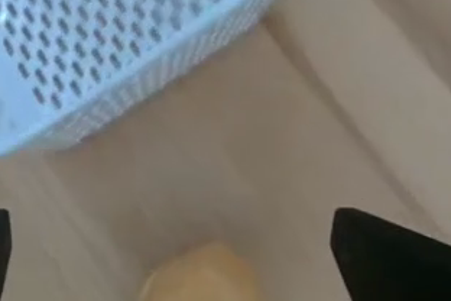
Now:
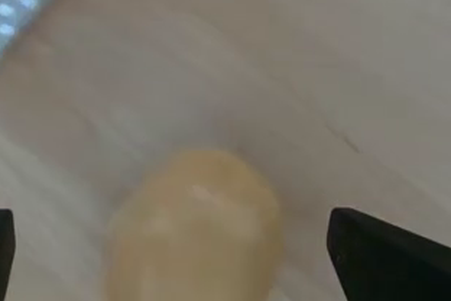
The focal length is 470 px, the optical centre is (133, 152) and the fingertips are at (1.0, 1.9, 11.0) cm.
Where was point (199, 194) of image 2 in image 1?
[208, 273]
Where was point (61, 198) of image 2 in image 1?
[107, 258]
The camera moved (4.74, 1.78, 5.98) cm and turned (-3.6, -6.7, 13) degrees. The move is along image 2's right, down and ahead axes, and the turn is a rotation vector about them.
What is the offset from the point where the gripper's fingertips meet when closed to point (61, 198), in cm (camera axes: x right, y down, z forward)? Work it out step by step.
Same point in image 1: (107, 258)
Lens distortion: small
Corrected for the turn = (107, 258) rotated by (3.6, 6.7, -13) degrees = (183, 225)
Shift in x = 183 - 61 = 122 px
Pixels from centre = 183 - 133 = 50 px
Depth = (focal length * move right - pixels from centre * move ahead) / shift = (470 * 4.74 - 50 * 5.98) / 122 = (2227.8 - 299) / 122 = 1928.8 / 122 = 15.8 cm
Right of the camera = (x - centre x) * depth / focal length = (61 - 133) * 15.8 / 470 = -2.4 cm
Down from the camera = (y - centre y) * depth / focal length = (198 - 152) * 15.8 / 470 = 1.5 cm
Offset = (right, down, depth) - fingertips = (-2.4, 1.5, 15.8) - (1.0, 1.9, 11.0) = (-3.4, -0.4, 4.8) cm
Between the fingers? no
